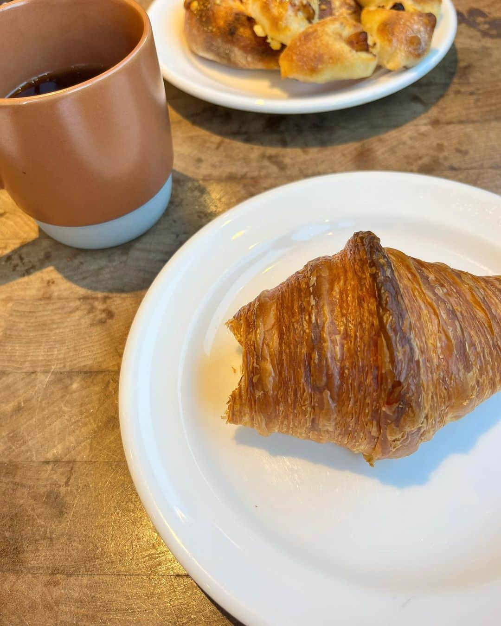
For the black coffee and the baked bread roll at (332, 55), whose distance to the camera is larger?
The baked bread roll
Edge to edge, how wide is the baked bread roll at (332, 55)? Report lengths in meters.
~0.039 m
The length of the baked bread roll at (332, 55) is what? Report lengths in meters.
~0.058 m
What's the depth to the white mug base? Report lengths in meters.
~0.367 m
